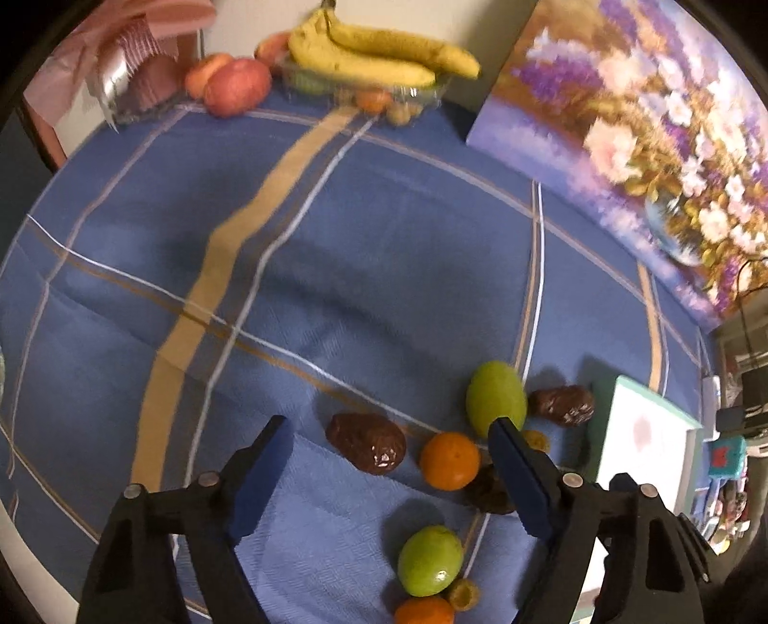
> To line the large green fruit at (494, 393) up horizontally with the dark brown wrinkled fruit at (369, 440) in the image, which way should it not slide, left or right?
right
> A speaker who always confuses left and right asks for 'the right one' of the large green fruit at (494, 393) and the dark brown wrinkled fruit at (369, 440) in this picture. Which do they actually want, the dark brown wrinkled fruit at (369, 440) or the large green fruit at (494, 393)?
the dark brown wrinkled fruit
